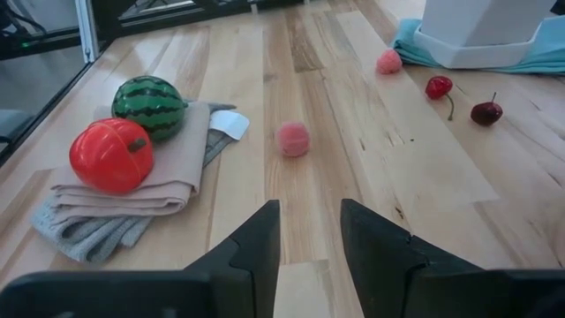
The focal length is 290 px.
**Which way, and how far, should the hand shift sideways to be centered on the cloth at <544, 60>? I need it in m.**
Right by 0.261 m

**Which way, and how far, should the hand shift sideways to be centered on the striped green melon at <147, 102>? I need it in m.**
Left by 0.127 m

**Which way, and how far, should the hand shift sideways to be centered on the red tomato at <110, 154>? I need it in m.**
Left by 0.138 m

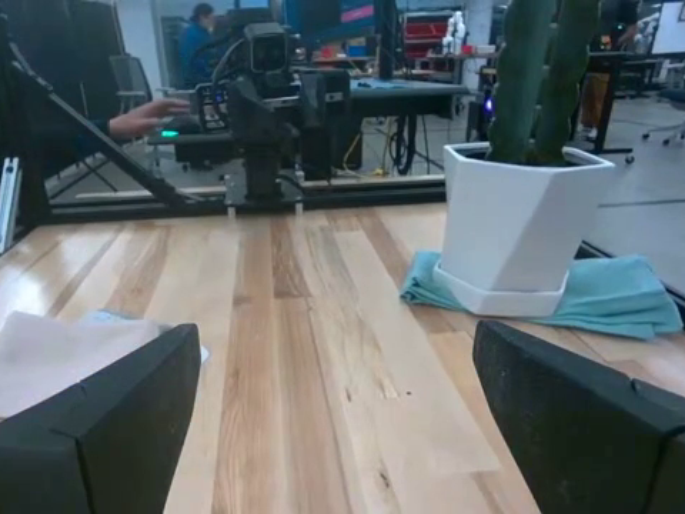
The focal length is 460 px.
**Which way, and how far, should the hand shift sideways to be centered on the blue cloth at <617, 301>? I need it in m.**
Right by 0.272 m

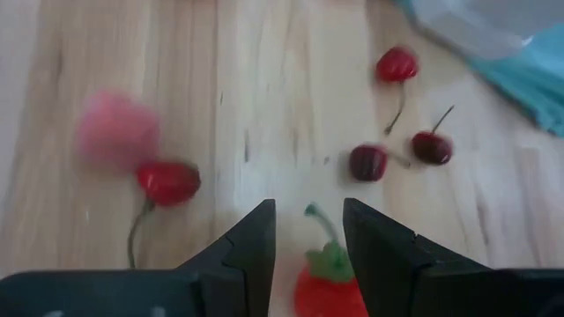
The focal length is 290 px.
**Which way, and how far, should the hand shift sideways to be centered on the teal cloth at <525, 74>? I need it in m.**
Right by 0.175 m

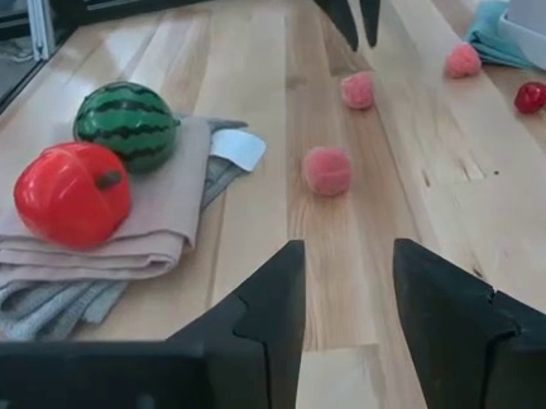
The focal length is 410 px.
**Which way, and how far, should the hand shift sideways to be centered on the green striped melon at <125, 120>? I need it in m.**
Left by 0.124 m

